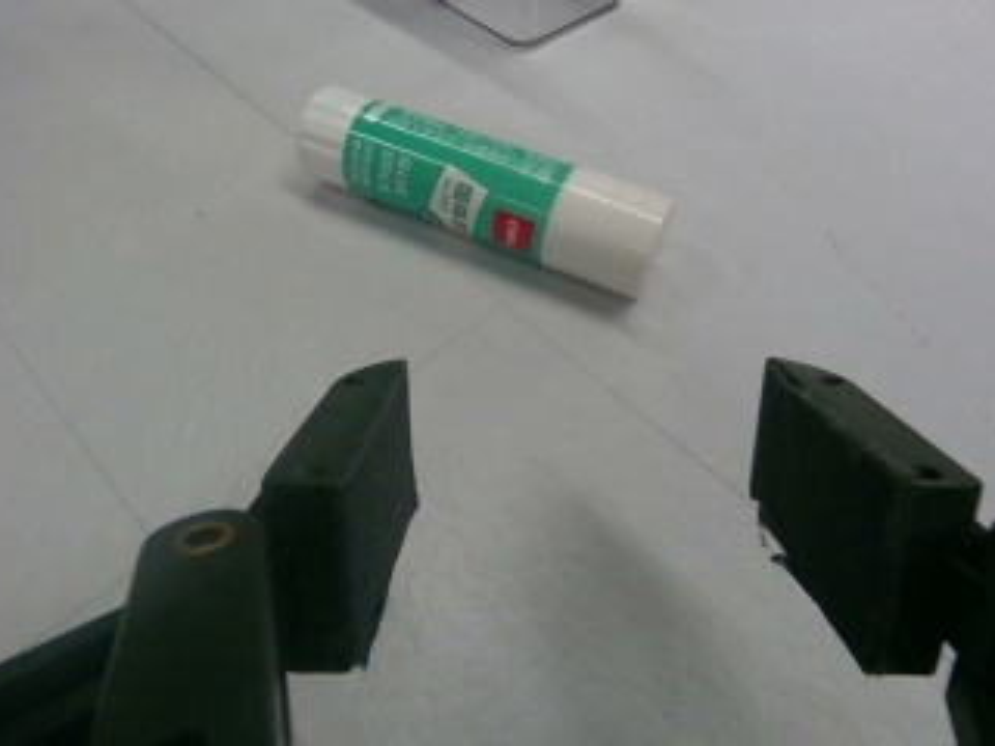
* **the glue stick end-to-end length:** 0.095 meters
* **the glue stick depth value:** 0.158 meters
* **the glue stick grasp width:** 0.023 meters
